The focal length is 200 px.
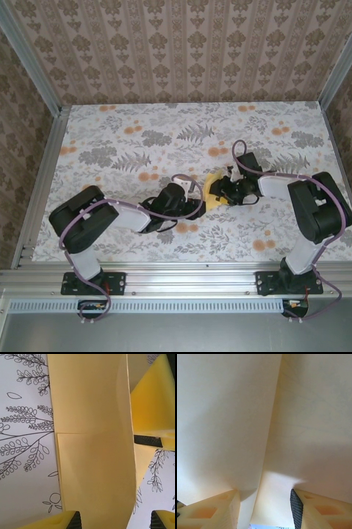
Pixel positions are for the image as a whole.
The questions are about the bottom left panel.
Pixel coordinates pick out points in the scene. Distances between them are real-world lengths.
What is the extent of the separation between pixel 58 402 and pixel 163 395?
0.204 feet

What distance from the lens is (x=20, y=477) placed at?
10.3cm

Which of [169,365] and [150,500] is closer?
[169,365]

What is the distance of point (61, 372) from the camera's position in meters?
0.125

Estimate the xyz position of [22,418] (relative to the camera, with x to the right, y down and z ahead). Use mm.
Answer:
(-34, -12, 112)

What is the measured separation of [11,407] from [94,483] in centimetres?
5.9

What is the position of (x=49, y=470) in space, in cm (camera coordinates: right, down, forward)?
(-2.0, 1.5, 11.1)

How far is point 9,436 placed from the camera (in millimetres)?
106

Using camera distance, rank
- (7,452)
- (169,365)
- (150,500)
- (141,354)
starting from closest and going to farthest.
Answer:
(169,365) < (7,452) < (150,500) < (141,354)

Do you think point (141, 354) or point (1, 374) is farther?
point (141, 354)

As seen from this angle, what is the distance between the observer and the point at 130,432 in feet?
0.316

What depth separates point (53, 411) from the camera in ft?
0.398

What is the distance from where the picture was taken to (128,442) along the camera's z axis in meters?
0.098

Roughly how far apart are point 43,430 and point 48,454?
0.014 metres

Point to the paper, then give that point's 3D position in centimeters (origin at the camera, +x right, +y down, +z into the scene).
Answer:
[90,423], at (0.2, -1.0, 11.6)

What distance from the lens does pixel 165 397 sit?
0.275 feet

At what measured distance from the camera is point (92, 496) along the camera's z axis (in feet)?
0.373
